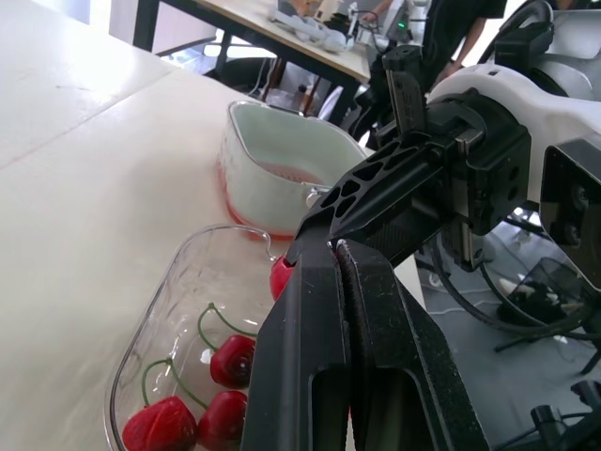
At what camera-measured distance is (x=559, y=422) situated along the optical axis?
53.2 centimetres

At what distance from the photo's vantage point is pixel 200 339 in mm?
239

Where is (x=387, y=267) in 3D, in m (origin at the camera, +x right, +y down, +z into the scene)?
(0.017, 0.008, 0.073)

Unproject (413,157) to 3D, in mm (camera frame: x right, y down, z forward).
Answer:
(39, -24, 127)

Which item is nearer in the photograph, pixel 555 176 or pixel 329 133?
pixel 555 176

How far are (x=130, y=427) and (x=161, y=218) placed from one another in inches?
7.16

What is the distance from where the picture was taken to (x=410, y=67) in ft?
0.417

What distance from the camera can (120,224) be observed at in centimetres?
29.5

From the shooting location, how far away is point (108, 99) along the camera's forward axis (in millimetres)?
442

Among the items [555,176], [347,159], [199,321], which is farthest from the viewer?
[347,159]

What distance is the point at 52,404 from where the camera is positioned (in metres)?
0.182

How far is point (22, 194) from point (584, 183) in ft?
1.128

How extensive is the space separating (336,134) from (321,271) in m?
0.386

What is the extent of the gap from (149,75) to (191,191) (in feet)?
0.919

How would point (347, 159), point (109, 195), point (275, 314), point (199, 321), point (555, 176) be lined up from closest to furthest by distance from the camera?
point (275, 314)
point (555, 176)
point (199, 321)
point (109, 195)
point (347, 159)

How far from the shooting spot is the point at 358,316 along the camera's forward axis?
63 millimetres

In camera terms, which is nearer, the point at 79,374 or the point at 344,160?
the point at 79,374

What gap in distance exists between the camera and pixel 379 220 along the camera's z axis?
0.118 m

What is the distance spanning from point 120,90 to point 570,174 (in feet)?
1.648

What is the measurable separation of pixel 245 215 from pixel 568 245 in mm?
253

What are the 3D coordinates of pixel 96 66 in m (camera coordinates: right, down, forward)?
(-0.278, -0.217, 0.497)

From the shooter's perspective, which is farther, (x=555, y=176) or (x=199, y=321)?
(x=199, y=321)

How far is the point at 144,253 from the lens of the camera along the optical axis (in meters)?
0.279
